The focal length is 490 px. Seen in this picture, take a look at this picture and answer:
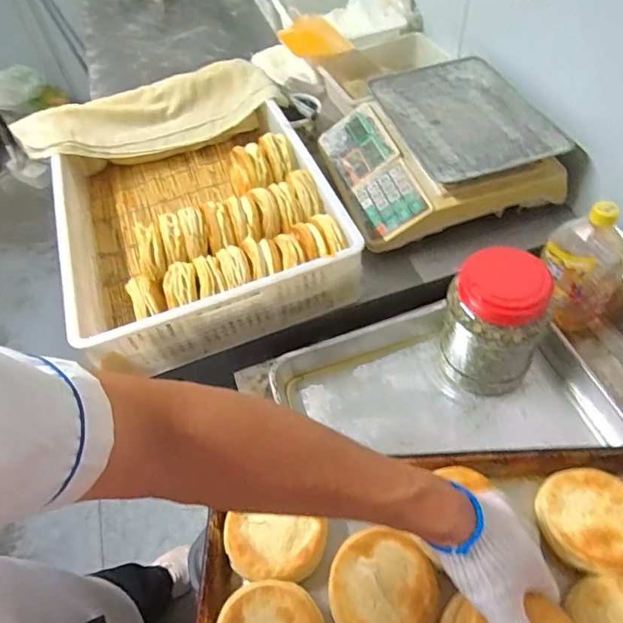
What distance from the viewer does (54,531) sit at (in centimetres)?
145.1

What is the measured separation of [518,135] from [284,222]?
1.405 feet

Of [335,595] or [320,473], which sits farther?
[335,595]

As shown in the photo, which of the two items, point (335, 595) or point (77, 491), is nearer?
point (77, 491)

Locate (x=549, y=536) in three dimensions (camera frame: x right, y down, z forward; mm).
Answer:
(247, 234, 504)

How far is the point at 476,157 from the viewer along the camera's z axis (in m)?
0.813

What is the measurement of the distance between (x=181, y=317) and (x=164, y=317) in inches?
0.87

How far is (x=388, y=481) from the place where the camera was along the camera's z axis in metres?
0.358

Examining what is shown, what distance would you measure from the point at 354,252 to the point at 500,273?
19.5 cm

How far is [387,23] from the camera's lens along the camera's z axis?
53.94 inches

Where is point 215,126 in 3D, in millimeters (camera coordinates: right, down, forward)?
(-199, -384, 1025)

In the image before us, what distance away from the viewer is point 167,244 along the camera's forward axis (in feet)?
2.458

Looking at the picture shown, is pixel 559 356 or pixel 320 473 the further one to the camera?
pixel 559 356

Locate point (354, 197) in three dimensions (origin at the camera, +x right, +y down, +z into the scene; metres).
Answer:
(0.077, -0.206, 0.884)

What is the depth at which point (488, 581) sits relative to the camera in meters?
0.378

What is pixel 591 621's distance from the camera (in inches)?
18.13

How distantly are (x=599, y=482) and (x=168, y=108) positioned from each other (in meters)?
1.007

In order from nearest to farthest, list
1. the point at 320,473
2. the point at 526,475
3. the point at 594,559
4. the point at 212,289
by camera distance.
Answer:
the point at 320,473, the point at 594,559, the point at 526,475, the point at 212,289

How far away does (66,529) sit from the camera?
1.460 meters

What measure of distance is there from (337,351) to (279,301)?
0.118 m

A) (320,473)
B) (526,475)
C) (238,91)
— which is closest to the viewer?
(320,473)

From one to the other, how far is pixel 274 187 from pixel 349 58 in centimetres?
56.4

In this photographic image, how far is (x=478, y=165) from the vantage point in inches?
30.88
